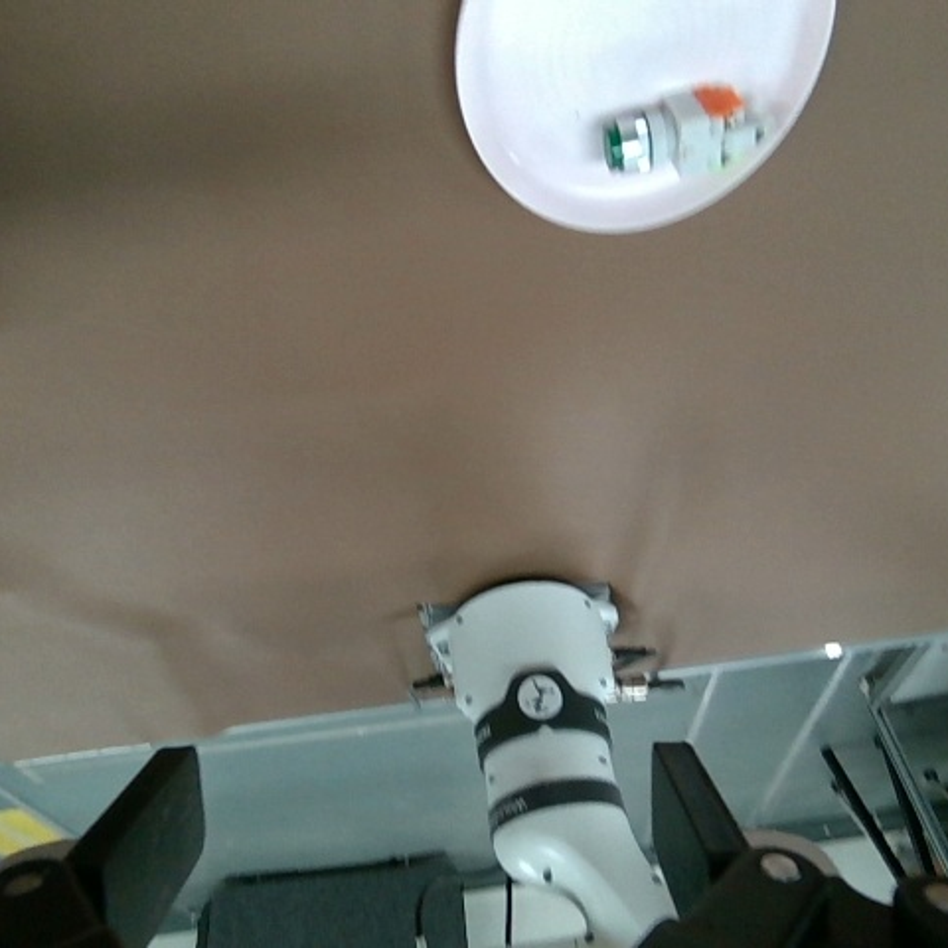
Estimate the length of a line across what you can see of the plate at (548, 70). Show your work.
True size ≈ 17.7 cm
Opposite edges: (465, 116), (796, 116)
Size in pixels = 796 - 465 = 331 px
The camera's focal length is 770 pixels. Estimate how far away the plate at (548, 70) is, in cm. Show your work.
Distance = focal length * true size / size in pixels = 770 * 17.7 / 331 = 41.2 cm
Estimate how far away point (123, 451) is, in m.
0.545
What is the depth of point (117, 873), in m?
0.115
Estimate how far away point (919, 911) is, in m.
0.093
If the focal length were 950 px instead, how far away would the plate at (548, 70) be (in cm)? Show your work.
Distance = focal length * true size / size in pixels = 950 * 17.7 / 331 = 50.8 cm
